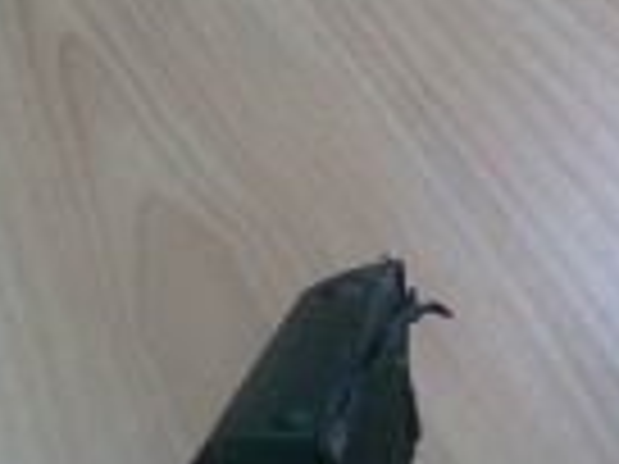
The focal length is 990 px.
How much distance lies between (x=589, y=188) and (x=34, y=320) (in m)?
0.115

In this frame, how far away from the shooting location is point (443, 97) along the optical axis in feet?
0.692

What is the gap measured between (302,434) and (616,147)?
0.135m

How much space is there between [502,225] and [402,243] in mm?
20

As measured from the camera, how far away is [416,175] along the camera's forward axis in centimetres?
20.2

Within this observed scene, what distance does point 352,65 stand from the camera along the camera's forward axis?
224 mm

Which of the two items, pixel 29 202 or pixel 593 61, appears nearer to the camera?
pixel 593 61

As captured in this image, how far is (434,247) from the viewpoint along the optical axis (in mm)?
192

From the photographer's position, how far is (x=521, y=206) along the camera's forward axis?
7.46 inches

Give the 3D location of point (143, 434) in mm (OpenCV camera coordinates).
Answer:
(-29, 38, 194)

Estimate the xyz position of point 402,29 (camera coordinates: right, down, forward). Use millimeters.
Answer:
(22, -45, 225)

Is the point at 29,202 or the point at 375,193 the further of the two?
the point at 29,202

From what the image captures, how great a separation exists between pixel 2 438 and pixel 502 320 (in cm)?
9.9

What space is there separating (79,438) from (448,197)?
0.083 meters

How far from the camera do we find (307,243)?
0.668 feet

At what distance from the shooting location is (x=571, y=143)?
7.60 inches

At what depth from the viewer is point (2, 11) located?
27.6cm

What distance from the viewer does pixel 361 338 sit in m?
0.086

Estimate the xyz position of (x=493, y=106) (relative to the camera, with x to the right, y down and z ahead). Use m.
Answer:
(0.038, -0.026, 0.205)

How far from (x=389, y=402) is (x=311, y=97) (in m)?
0.143
